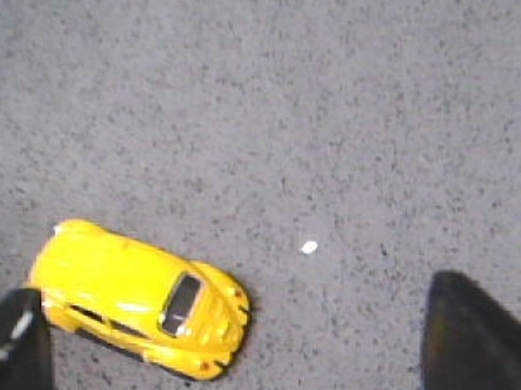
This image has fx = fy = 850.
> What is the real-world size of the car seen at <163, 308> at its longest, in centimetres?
9.8 centimetres
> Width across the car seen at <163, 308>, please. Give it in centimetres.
4.6 centimetres
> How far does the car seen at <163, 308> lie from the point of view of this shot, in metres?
0.345 metres
